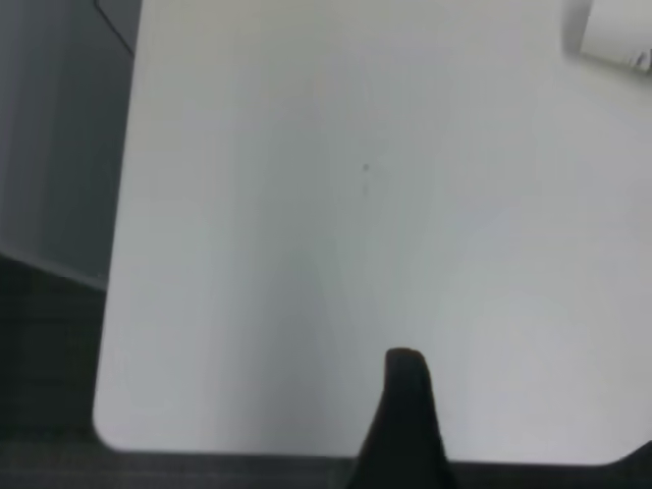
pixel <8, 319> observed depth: 144 centimetres.
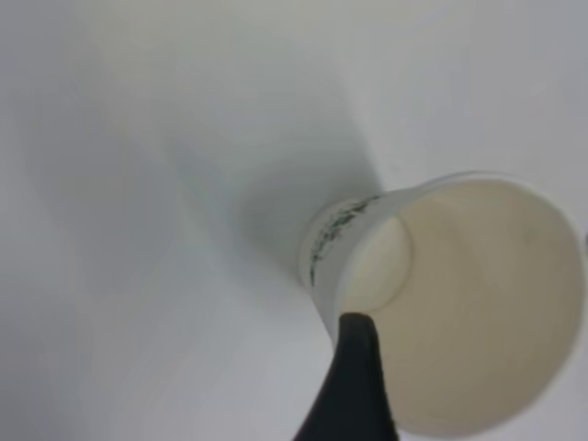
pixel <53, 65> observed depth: 26 centimetres.
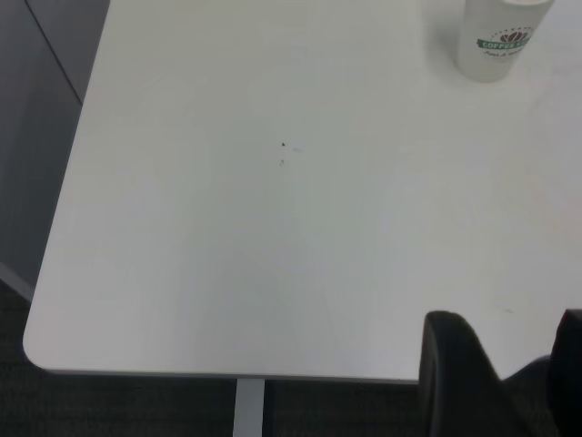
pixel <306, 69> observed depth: 61 centimetres.
